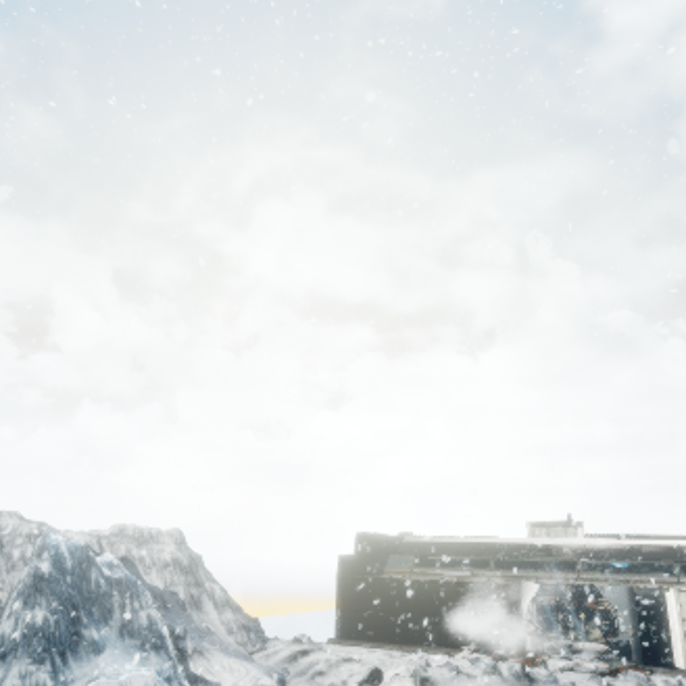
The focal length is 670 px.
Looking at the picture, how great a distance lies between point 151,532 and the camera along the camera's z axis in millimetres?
29699

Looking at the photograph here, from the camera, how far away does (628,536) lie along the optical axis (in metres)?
32.5

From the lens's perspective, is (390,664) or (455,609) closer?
(390,664)

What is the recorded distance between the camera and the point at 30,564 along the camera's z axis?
2347 centimetres

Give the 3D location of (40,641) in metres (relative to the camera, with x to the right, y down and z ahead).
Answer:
(-9.30, 9.24, 20.36)

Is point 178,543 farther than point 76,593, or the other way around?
point 178,543

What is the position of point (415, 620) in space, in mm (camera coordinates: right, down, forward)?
(3105, 12200, 29399)

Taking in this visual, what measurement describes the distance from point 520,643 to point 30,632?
1821 cm

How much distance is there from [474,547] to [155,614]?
49.3 feet

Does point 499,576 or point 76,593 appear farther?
point 499,576

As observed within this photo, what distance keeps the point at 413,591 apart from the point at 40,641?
15665mm

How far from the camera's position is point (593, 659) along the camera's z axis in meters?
25.5

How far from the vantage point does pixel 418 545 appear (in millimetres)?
33012

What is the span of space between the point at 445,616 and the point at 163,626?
39.4ft

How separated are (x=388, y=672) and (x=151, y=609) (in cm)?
885

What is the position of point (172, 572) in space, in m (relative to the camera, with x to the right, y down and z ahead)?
(-7.33, 9.89, 28.36)

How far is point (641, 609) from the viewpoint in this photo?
25.8 meters

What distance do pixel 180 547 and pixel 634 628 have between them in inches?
738

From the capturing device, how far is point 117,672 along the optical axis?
1979cm

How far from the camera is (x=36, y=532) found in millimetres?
26482

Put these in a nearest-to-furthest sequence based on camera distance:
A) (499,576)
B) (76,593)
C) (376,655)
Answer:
(76,593) < (376,655) < (499,576)

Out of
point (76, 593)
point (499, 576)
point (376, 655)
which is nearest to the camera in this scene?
point (76, 593)

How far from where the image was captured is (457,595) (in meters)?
28.9
